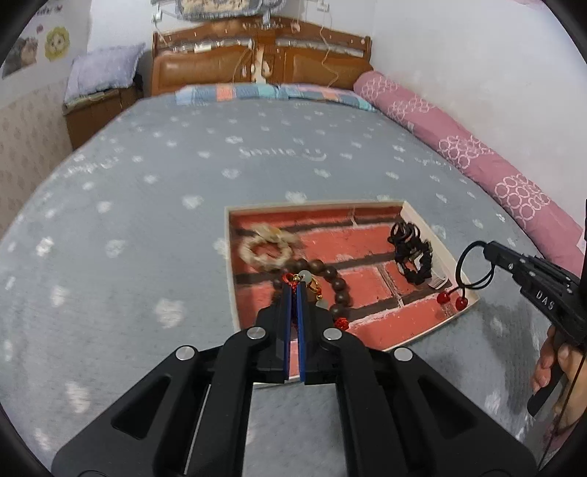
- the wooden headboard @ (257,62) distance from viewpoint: 1318 millimetres.
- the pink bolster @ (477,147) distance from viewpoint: 725 millimetres.
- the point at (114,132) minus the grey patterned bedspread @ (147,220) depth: 348 millimetres.
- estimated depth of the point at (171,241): 304 millimetres.
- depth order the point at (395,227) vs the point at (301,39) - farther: The point at (301,39).
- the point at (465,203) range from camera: 516 millimetres.
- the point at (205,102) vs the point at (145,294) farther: The point at (205,102).
